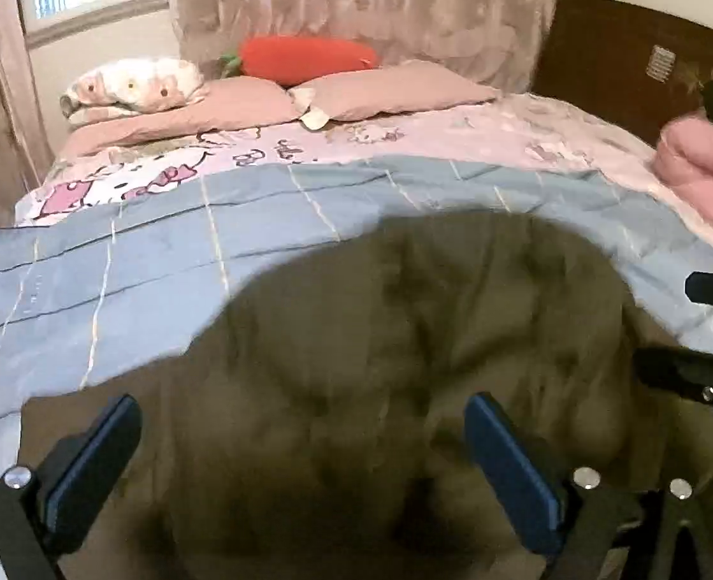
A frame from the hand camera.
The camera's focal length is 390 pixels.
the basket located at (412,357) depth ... not in view
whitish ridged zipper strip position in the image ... no whitish ridged zipper strip visible
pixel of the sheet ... (111,285)
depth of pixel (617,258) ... 0.489 metres
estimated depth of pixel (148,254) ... 0.474 metres
